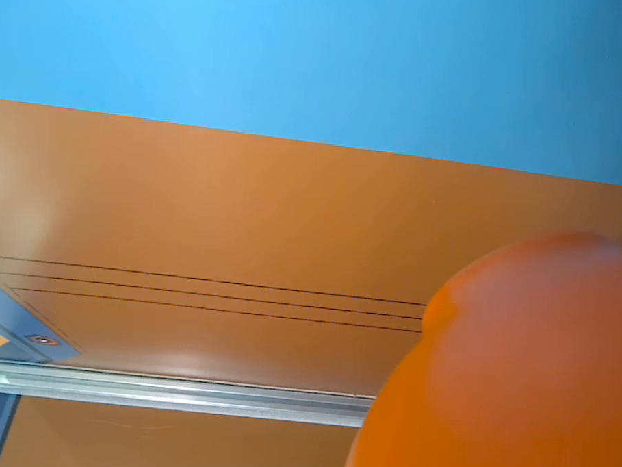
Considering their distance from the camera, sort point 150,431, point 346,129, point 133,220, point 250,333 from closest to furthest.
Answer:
point 346,129 → point 133,220 → point 250,333 → point 150,431

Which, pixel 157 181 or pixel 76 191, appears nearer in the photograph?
pixel 157 181

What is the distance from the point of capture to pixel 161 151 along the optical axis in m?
0.295

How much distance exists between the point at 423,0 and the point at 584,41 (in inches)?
2.89

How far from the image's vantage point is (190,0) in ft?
0.685

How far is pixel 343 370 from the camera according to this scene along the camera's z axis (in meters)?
0.656

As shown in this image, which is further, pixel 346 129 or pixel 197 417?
pixel 197 417

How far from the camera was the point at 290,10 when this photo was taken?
8.15 inches

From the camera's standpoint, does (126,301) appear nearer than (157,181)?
No

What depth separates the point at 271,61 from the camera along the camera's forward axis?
23.0cm

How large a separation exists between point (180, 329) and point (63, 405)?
373 millimetres

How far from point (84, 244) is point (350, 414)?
54.6cm

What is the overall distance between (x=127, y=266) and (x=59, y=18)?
0.830ft

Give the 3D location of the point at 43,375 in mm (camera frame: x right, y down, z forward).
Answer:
(-442, 224, 778)

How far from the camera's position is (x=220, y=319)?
0.531 metres

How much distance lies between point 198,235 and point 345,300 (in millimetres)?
159

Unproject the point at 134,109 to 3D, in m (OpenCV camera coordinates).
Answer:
(-0.097, -0.063, 0.267)

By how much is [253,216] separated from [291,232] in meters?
0.032

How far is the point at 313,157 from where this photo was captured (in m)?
0.284

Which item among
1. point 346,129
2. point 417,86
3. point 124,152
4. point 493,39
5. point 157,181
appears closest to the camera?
point 493,39

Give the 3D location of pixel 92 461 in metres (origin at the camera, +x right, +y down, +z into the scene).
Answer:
(-0.356, 0.351, 0.751)

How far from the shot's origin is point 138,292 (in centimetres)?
48.6

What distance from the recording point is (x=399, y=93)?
0.236 metres
